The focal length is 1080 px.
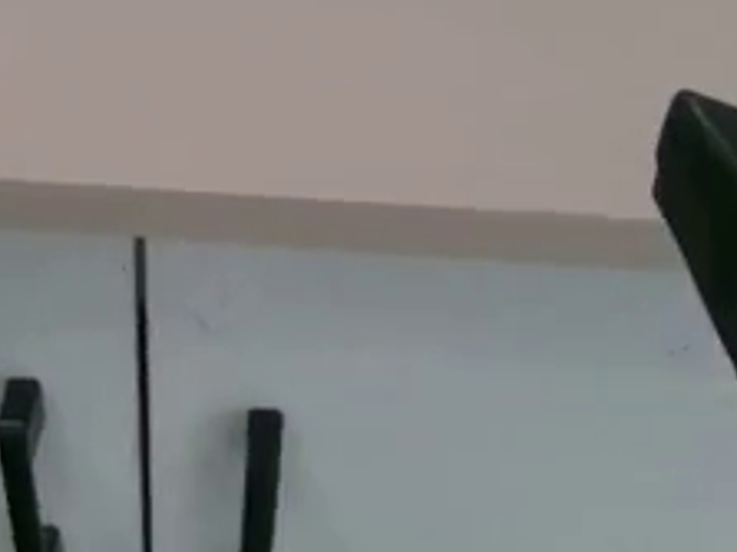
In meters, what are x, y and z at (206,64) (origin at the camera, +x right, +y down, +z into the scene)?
(-0.055, -0.070, 0.352)

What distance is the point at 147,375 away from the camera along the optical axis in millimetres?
399

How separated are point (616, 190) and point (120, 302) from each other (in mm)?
165

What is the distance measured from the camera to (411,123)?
1.123 feet

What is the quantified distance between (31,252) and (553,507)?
9.31 inches

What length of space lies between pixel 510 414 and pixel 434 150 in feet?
0.402

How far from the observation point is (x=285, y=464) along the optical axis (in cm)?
43.5

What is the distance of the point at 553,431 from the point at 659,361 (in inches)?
1.97

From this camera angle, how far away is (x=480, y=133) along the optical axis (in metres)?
0.345

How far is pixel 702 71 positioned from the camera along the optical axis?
38.3 centimetres

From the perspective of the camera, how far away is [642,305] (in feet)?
1.228

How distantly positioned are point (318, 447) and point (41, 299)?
127mm

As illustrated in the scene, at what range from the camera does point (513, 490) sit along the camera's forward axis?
1.478 ft

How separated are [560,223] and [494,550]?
0.650ft

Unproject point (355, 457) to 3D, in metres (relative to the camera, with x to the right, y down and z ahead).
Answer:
(-0.008, 0.070, 0.432)

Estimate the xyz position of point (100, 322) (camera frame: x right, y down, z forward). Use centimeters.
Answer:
(-9.5, 1.7, 37.1)

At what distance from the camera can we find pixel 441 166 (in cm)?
33.3

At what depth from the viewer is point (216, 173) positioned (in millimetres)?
319
